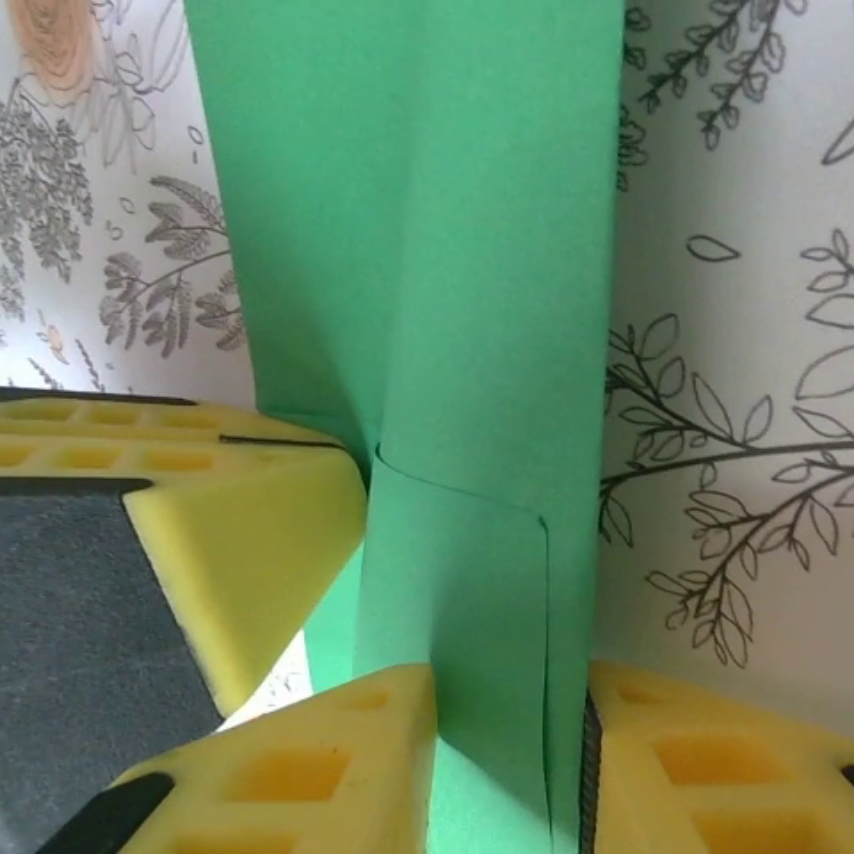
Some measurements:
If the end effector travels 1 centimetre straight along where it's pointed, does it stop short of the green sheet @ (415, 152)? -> Yes
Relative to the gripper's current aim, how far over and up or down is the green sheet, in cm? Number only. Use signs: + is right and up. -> [-1.1, +6.6]
